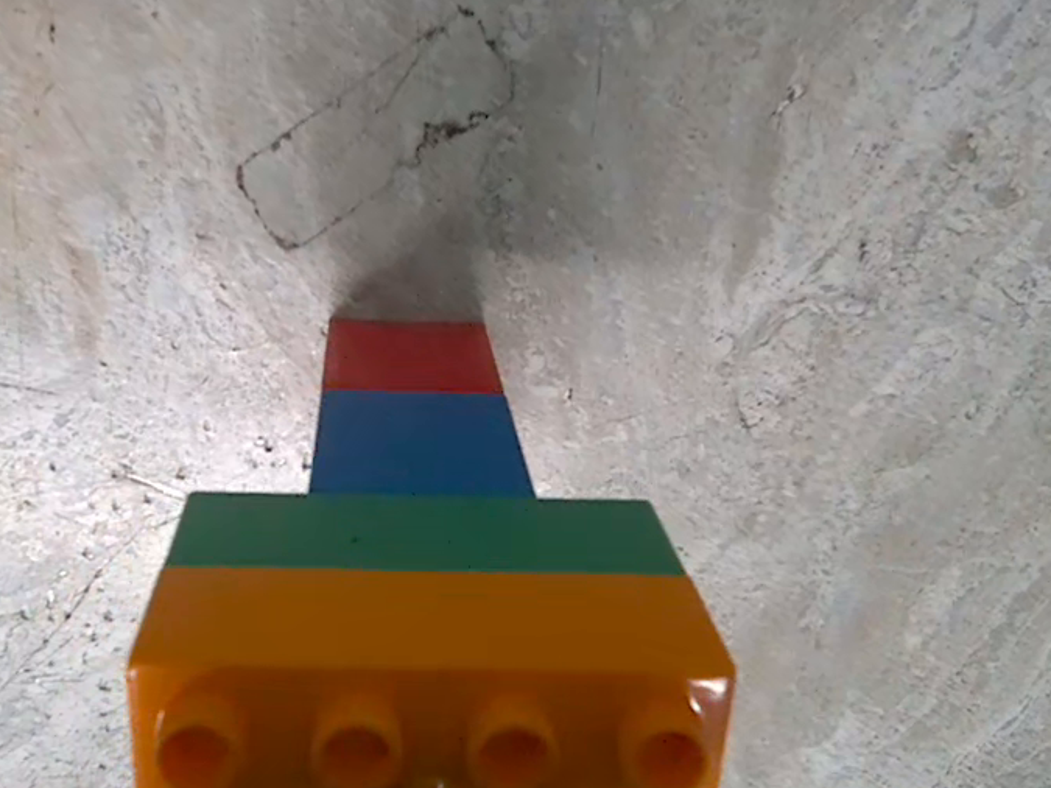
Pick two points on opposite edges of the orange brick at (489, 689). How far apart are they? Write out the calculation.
Actual size ≈ 6.3 cm
Edge pixels: (130, 689), (732, 689)
Apparent size = 732 − 130 = 602 px
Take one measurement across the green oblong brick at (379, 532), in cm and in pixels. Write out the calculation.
Actual size ≈ 6.1 cm
Edge pixels: (178, 529), (667, 537)
Apparent size = √((667 − 178)² + (537 − 529)²) = 489 px
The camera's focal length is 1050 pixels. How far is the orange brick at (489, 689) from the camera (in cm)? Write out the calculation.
Distance = focal length × actual size / apparent size = 1050 × 6.3 / 602 = 11.0 cm
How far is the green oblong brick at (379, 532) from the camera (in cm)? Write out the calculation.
Distance = focal length × actual size / apparent size = 1050 × 6.1 / 489 = 13.1 cm
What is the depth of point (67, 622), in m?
0.236
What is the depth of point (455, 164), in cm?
20.4
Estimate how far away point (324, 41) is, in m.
0.195
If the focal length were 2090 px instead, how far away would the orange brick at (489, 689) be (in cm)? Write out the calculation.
Distance = focal length × actual size / apparent size = 2090 × 6.3 / 602 = 21.9 cm
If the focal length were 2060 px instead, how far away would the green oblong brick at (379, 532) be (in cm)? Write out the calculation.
Distance = focal length × actual size / apparent size = 2060 × 6.1 / 489 = 25.7 cm
